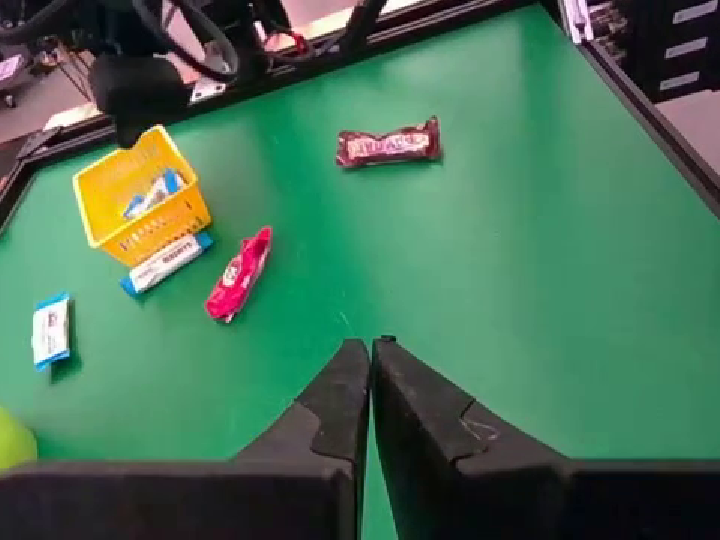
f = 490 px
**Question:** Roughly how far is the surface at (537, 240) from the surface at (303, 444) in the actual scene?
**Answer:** Roughly 0.334 meters in a straight line.

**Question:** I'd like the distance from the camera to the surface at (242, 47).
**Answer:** I'd say 0.596 meters.

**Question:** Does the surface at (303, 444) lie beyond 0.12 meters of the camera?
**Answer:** nope

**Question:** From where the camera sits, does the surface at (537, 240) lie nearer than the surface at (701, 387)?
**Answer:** nope

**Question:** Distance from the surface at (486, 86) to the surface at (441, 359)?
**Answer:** 0.313 meters or so.

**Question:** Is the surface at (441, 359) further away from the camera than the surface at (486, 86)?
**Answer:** nope

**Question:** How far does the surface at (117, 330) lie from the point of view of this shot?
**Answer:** The surface at (117, 330) sits about 0.420 meters away.

